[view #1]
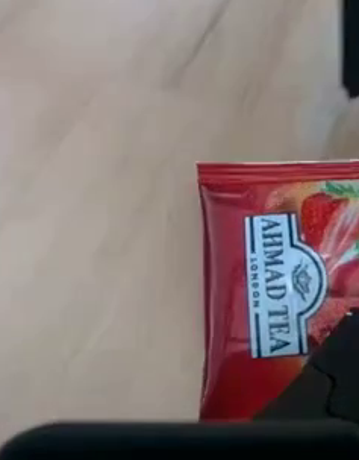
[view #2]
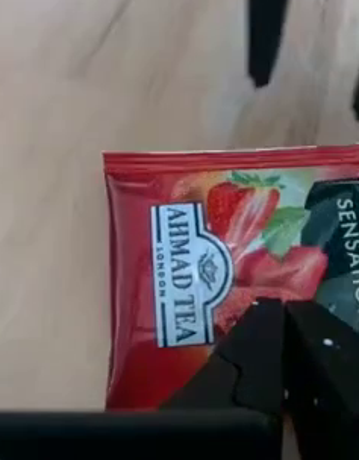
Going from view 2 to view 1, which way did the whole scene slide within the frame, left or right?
Right
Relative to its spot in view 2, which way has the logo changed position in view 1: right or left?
Right
